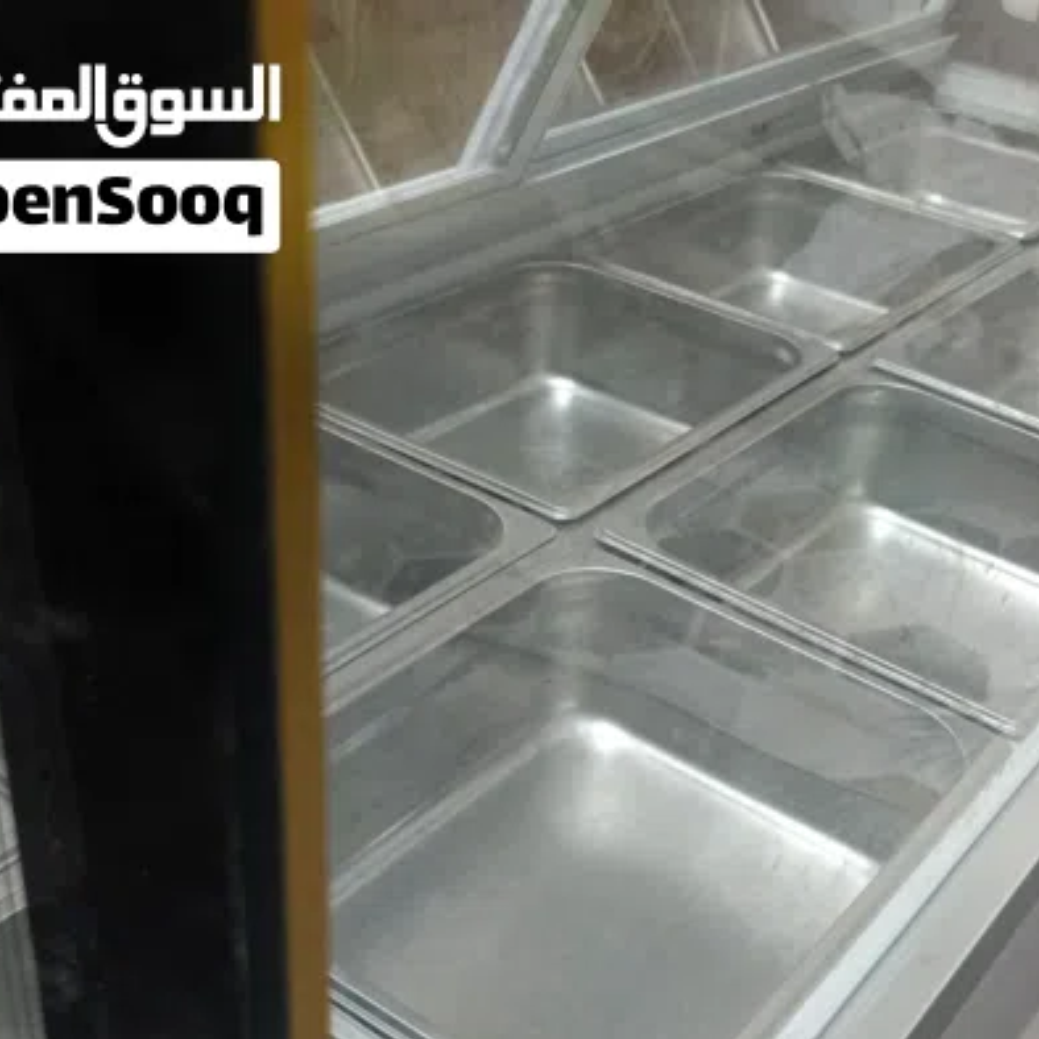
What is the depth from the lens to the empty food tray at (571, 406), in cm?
105.4
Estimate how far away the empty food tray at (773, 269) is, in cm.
128.5
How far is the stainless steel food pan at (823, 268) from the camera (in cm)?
128.5
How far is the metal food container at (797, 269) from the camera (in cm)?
128.5
